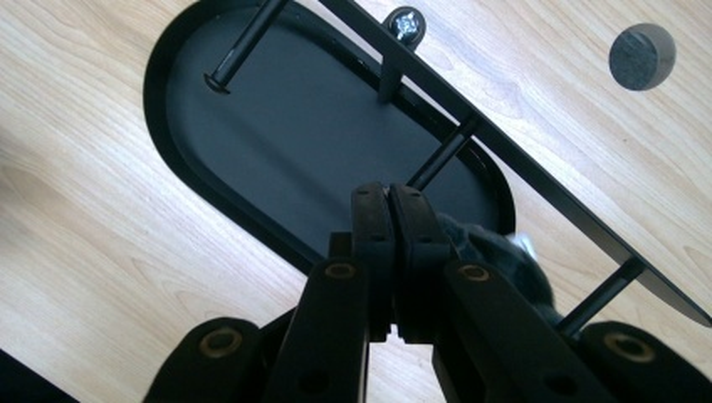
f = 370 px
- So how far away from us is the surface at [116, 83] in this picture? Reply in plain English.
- Approximately 0.287 meters.
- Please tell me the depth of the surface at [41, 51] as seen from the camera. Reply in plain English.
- Roughly 0.285 meters from the viewpoint.
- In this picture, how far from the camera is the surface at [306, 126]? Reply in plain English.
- That's 0.286 meters.
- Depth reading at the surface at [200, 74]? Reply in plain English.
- Its depth is about 0.284 meters.
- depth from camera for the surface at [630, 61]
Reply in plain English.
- 0.278 meters or so.
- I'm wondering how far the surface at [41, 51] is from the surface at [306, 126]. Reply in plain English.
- I get 0.217 meters.
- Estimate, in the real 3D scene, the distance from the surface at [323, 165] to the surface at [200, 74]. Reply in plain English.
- Straight line: 0.119 meters.
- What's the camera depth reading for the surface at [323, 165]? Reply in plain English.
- The surface at [323, 165] sits about 0.290 meters away.
